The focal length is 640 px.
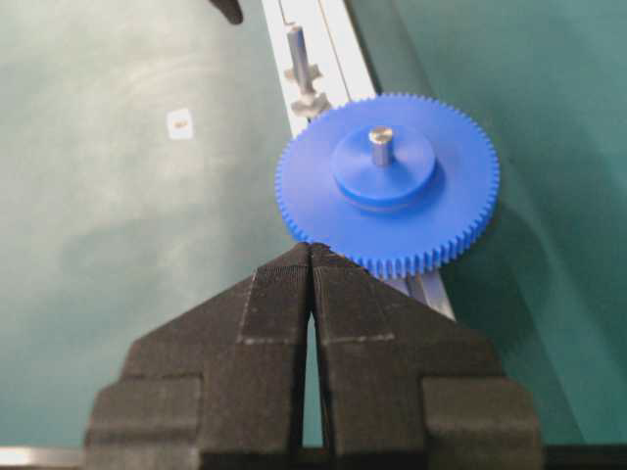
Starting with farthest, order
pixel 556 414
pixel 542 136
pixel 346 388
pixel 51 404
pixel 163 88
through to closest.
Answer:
pixel 163 88 → pixel 542 136 → pixel 51 404 → pixel 556 414 → pixel 346 388

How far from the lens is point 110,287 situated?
38.6 cm

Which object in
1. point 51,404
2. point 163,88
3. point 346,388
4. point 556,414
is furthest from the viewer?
point 163,88

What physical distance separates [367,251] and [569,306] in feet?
0.390

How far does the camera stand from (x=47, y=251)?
0.410 m

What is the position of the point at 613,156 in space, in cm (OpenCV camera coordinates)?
(18.4, -5.3, 38.6)

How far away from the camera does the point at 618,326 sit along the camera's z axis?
32.4 cm

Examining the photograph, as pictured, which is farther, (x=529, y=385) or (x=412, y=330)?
(x=529, y=385)

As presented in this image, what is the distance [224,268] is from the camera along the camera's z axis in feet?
1.251

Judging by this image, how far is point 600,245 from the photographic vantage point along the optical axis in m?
0.353

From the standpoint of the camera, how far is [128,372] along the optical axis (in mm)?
85

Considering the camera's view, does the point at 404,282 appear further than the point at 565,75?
No

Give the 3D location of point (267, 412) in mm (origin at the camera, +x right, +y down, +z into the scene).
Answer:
(-5, 22, 82)

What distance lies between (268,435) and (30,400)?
315 mm

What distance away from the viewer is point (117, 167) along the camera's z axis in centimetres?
44.4

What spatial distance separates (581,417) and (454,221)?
0.111 m

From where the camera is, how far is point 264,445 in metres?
0.078

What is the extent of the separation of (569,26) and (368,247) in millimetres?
275

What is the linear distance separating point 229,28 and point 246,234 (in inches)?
8.28

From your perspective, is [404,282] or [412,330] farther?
[404,282]

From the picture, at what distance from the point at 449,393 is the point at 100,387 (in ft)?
1.000

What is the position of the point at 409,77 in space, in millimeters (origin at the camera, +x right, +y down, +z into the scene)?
(71, -118, 452)

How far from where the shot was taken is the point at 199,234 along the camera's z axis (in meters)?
0.399
